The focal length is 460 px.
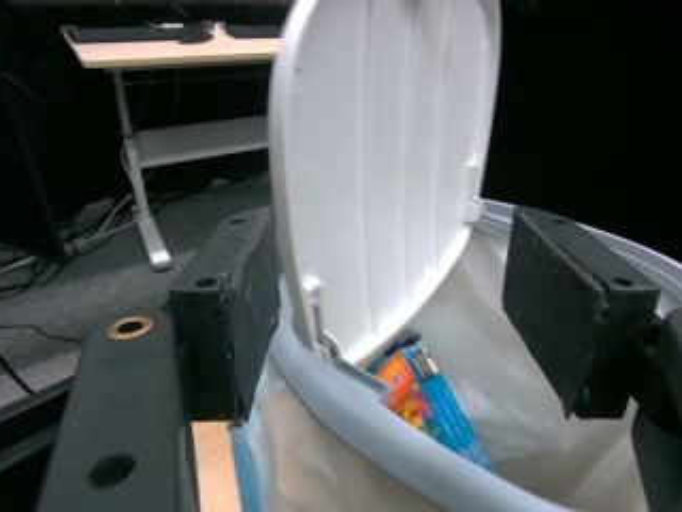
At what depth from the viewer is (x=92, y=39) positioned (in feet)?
4.84

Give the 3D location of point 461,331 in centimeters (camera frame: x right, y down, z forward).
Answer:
(8.2, 5.1, 30.9)

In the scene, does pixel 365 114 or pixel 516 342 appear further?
pixel 516 342

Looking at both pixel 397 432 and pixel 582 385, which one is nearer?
pixel 582 385

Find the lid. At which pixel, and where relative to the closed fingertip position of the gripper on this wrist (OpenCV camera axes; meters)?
(391,139), offset (0.011, -0.043, 0.080)

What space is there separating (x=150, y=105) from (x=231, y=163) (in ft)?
1.71

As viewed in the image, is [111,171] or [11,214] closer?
[11,214]

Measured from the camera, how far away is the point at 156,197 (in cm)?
218.1

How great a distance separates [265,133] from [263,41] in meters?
0.50

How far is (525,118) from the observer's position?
4.902ft

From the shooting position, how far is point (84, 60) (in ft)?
4.28

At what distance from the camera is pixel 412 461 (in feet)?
0.44

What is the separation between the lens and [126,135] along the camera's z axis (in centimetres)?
177.7

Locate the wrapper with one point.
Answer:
(423, 397)

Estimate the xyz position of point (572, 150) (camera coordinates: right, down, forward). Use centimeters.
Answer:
(70.0, -31.9, 136.3)

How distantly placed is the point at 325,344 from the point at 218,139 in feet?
6.58

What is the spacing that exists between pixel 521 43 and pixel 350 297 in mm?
1534

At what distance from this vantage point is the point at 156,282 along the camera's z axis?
169.3cm

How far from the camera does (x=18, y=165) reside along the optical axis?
1.39 m
